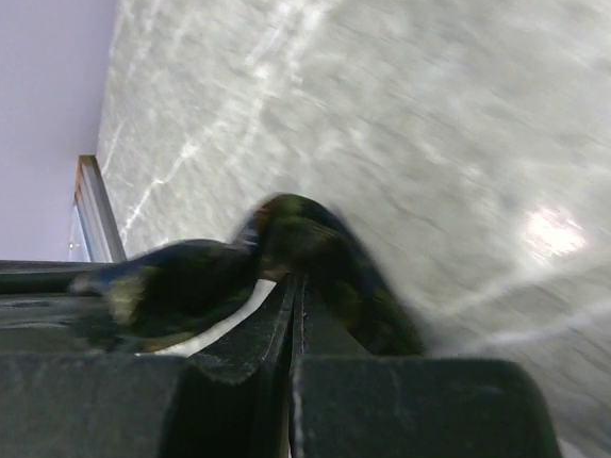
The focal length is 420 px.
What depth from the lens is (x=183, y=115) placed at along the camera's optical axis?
0.25 metres

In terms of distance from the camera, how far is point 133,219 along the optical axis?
1.177ft

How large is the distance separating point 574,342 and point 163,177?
0.26 m

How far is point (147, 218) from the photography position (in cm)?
32.8

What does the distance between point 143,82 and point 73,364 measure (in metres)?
0.32

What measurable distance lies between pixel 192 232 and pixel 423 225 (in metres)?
0.17

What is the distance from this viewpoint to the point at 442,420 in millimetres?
30

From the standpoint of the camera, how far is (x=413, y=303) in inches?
5.01

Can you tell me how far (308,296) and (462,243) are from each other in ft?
0.15

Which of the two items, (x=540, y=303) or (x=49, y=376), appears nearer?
(x=49, y=376)

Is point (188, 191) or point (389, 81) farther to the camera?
point (188, 191)

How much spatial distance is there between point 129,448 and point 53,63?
45.0cm

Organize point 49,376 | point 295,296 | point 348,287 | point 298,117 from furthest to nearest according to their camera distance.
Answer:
1. point 298,117
2. point 348,287
3. point 295,296
4. point 49,376

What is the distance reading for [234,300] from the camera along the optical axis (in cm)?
12.3

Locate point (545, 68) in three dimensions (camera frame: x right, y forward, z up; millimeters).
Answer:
(54, 92, 36)

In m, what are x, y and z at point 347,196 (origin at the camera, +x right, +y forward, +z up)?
(0.015, 0.147, 0.011)

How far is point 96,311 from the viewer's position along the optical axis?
0.10 meters

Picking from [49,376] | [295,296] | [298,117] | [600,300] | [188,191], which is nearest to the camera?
[49,376]

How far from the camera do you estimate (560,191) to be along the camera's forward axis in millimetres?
92

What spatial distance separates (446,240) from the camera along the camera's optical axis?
0.382 feet

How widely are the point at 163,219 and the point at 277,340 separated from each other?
23.4cm

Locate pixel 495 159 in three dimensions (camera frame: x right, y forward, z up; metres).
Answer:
(0.047, 0.103, 0.017)
